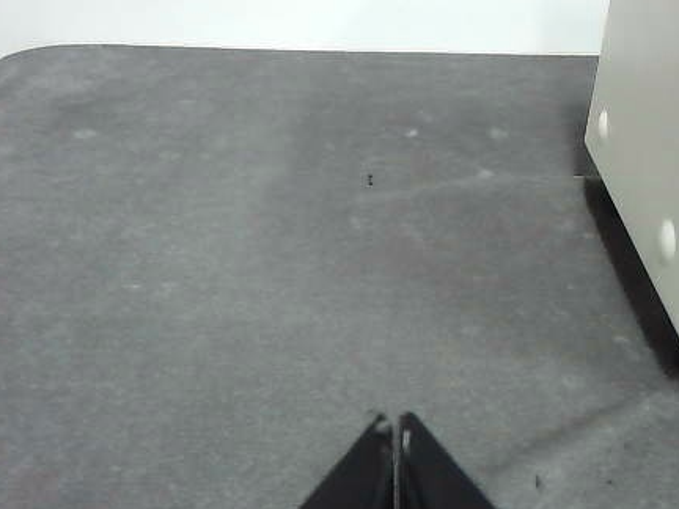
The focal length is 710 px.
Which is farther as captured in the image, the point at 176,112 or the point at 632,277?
the point at 176,112

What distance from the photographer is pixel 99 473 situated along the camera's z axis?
0.26 m

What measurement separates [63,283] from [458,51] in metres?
0.45

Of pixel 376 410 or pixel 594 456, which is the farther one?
pixel 376 410

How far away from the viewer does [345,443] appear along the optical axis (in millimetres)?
269

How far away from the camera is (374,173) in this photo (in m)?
0.46

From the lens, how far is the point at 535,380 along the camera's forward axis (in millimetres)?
293

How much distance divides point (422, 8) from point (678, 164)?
43.2cm

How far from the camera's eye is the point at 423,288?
1.158 ft

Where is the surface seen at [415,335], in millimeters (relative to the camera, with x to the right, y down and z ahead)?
(35, 37, 322)

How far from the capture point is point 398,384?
0.29 meters

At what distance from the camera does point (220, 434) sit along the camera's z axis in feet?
0.91

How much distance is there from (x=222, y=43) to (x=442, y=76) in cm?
21.8

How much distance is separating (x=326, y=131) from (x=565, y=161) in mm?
172

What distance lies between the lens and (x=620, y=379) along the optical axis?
0.959 feet

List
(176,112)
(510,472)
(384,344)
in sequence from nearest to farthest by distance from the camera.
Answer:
(510,472), (384,344), (176,112)

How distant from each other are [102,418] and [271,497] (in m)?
0.08

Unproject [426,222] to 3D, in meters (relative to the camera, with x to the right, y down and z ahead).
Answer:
(0.050, -0.019, 0.408)

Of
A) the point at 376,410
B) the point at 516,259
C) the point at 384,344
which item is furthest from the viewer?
the point at 516,259

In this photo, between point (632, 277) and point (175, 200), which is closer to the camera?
point (632, 277)

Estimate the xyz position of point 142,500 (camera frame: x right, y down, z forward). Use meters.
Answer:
(-0.067, 0.085, 0.252)

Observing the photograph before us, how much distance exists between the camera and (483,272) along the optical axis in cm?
36.2

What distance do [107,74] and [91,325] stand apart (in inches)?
14.27
